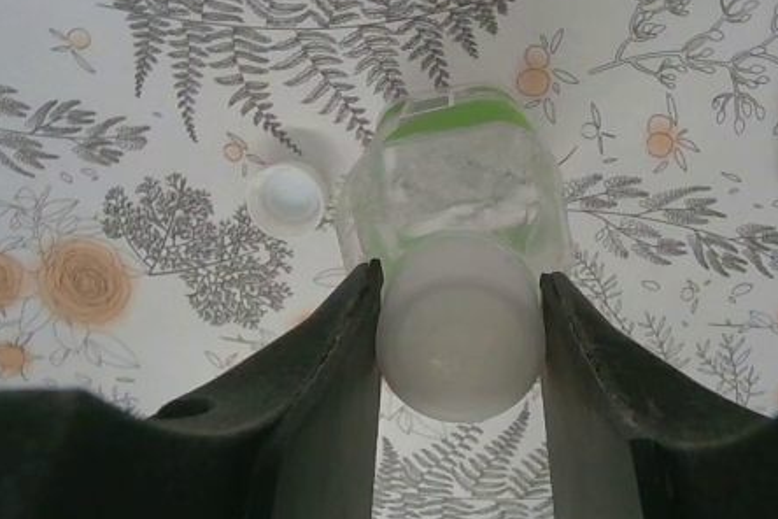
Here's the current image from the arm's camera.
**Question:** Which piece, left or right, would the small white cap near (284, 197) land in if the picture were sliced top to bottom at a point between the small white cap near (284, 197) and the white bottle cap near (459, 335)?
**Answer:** left

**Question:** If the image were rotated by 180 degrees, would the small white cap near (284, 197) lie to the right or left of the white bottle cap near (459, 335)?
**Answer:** right

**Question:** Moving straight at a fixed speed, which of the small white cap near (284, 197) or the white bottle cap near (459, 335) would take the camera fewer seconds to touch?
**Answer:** the white bottle cap

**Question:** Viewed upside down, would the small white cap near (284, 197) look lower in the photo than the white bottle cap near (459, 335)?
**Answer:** yes

